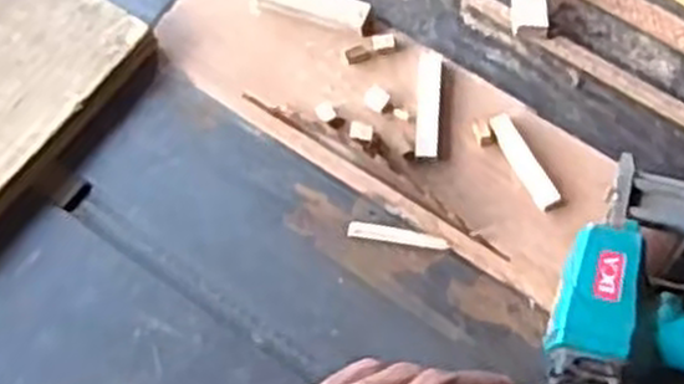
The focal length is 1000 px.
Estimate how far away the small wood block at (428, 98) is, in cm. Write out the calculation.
Edge pixels: (429, 50), (425, 160)
Actual size ≈ 8.6 cm
Size in pixels = √((429 − 425)² + (160 − 50)²) = 110 px
Depth = focal length × actual size ÷ size in pixels = 1000 × 8.6 ÷ 110 = 78.2 cm
